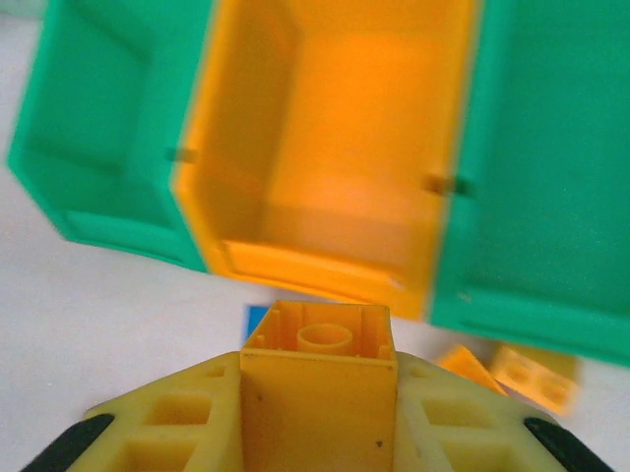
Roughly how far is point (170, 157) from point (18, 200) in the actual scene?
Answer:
The actual distance between point (170, 157) and point (18, 200) is close to 23.2 centimetres.
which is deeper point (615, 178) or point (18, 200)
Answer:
Of the two, point (615, 178) and point (18, 200), the farther is point (18, 200).
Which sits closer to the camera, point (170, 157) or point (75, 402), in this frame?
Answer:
Weighing point (170, 157) against point (75, 402) for camera distance, the nearer is point (170, 157).
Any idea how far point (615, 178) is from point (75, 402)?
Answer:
From point (615, 178) to point (75, 402) it is 37.1 centimetres.
